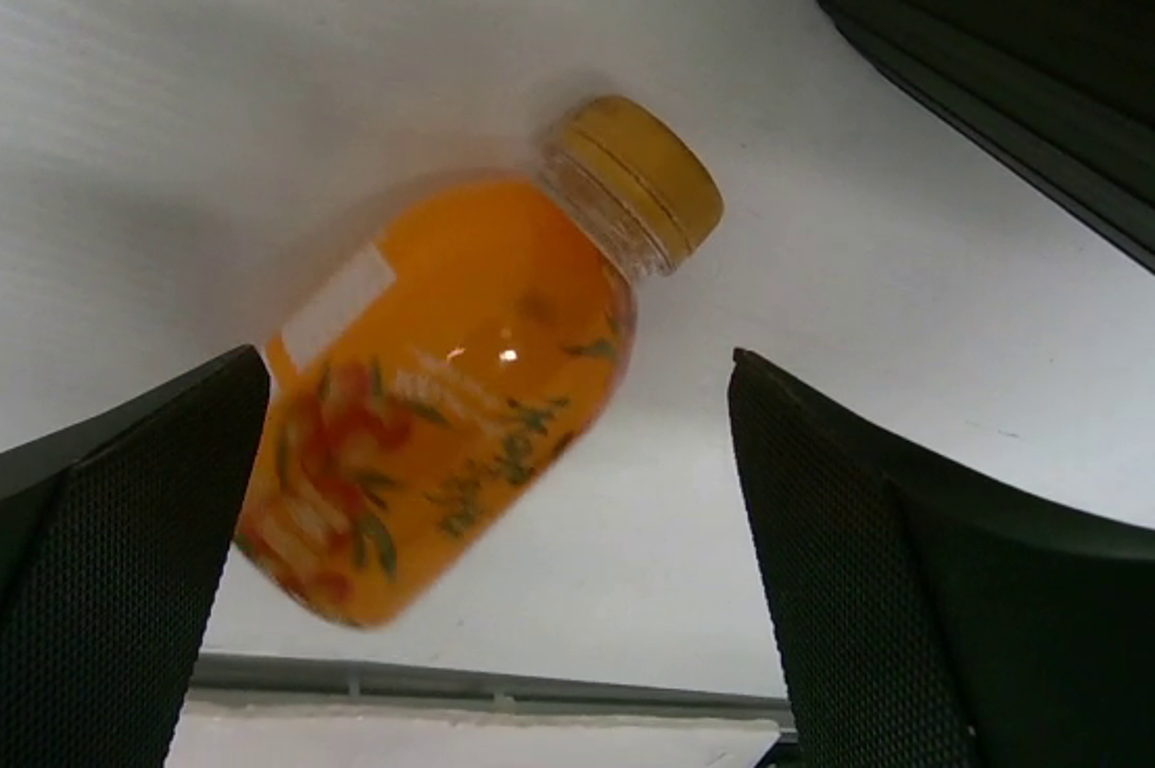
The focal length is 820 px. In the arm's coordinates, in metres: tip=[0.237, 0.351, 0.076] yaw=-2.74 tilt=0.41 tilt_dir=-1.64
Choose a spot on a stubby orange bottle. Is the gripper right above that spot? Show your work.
Stubby orange bottle: at (458, 393)
Where the gripper would land: (494, 364)
Error right in the image ≈ -0.007 m
Error up in the image ≈ -0.004 m
Image right, in the arm's axes = (cos(yaw), sin(yaw)) = (cos(-2.74), sin(-2.74)) = (-0.920, -0.391)
Image up, in the arm's axes = (-sin(yaw), cos(yaw)) = (0.391, -0.920)
Move = error right × image right + error up × image up = -0.007 × (-0.920, -0.391) + (-0.004) × (0.391, -0.920) = (0.005, 0.006) m
New position = tip + move = (0.237, 0.351) + (0.005, 0.006) = (0.242, 0.357) m
Length of the move = √(0.005² + 0.006²) = 0.008 m
Lined up (within 0.02 m)? 0.008 < 0.02, so yes
